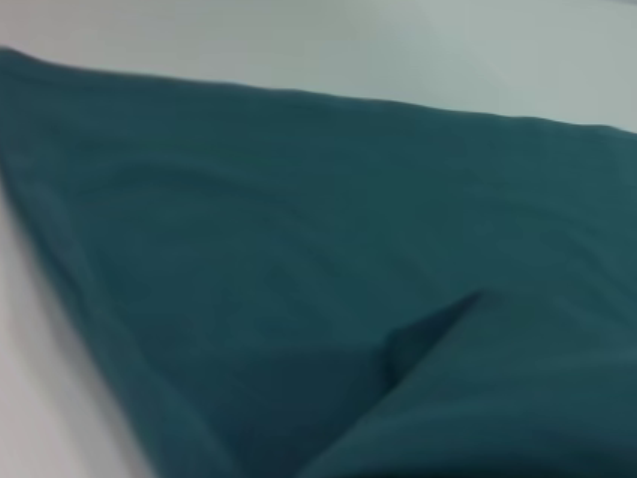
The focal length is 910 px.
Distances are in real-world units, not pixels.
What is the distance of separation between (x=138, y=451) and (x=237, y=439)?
0.101 feet

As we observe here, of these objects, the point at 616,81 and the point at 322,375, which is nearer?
the point at 322,375

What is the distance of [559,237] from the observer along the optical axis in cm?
48.9

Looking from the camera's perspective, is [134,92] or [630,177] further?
[630,177]

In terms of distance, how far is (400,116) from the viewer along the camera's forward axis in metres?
0.584

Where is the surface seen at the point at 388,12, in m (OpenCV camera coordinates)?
(0.062, -0.199, 0.796)

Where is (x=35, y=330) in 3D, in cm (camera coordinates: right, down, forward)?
(-9.5, 3.1, 31.6)

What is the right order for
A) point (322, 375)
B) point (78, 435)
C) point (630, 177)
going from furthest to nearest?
point (630, 177) → point (322, 375) → point (78, 435)

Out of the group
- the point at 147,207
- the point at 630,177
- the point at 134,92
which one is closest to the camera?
the point at 147,207

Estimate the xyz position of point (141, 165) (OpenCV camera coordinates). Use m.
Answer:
(-0.083, -0.035, 0.434)

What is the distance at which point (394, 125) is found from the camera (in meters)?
0.565

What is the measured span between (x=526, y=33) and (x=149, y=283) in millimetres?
614

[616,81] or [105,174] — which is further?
[616,81]

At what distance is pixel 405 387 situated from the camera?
0.319 meters

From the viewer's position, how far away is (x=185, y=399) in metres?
0.305

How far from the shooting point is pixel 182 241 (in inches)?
15.13

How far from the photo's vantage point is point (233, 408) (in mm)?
307

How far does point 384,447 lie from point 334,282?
0.391ft

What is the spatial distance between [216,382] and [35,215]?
0.115 meters

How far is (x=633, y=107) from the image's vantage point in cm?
74.6

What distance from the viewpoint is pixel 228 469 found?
28.2cm

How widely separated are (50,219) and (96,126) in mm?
94

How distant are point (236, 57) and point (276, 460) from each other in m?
0.360
